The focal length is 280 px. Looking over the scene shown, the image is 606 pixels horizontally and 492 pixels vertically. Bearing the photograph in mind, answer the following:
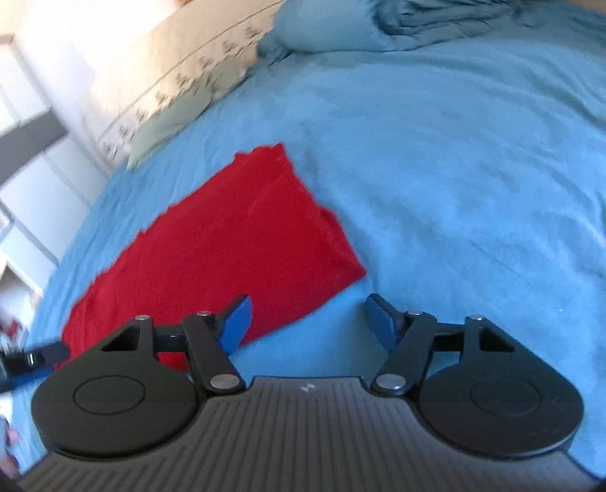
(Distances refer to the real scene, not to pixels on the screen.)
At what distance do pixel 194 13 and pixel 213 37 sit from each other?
0.231 m

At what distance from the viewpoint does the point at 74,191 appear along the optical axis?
131.3cm

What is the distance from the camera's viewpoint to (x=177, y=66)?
1260 millimetres

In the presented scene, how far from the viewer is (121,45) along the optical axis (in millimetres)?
1109

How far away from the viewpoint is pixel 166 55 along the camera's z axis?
47.90 inches

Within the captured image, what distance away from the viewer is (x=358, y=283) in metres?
0.182

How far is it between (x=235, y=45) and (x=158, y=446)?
1.759 metres

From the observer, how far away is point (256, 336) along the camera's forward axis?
0.559ft

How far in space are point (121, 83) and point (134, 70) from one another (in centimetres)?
11.0

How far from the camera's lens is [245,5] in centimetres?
118.6

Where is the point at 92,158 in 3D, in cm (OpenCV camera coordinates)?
(-136.2, -54.6, 133.5)

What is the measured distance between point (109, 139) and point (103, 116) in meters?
0.162

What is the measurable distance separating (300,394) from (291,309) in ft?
0.387

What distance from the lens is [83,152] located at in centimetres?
130.6

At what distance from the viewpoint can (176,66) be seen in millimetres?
1261

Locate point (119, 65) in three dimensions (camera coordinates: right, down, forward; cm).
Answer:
(-114.0, -108.4, 116.2)

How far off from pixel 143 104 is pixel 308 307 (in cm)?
171.4

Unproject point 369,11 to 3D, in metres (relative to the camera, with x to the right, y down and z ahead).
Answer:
(0.110, -0.426, 0.376)
